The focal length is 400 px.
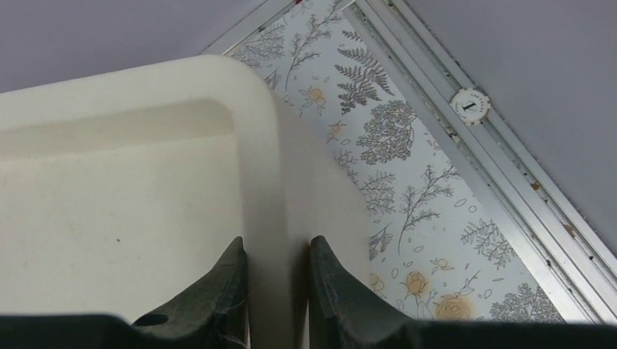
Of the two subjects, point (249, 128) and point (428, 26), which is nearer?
point (249, 128)

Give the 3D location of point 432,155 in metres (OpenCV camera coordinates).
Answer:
(0.114, -0.017, 0.380)

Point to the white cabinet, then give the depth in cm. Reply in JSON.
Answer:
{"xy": [255, 101], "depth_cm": 12.6}

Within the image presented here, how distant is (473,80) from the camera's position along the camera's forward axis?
41.9cm

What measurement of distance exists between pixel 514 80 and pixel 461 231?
145 millimetres

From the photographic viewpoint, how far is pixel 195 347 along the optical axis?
53mm

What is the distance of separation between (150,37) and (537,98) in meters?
0.382

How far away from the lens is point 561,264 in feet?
1.196

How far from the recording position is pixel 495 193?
38.5cm

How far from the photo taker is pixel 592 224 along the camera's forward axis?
0.376 metres

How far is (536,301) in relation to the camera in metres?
0.338

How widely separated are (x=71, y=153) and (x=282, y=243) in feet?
0.406

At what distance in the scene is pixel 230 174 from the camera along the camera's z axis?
0.162 meters

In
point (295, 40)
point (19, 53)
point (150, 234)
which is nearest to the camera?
point (150, 234)

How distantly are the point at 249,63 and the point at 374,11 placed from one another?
146mm

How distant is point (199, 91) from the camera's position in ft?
0.425

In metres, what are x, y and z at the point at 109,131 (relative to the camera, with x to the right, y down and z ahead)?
(-0.080, -0.017, 0.154)
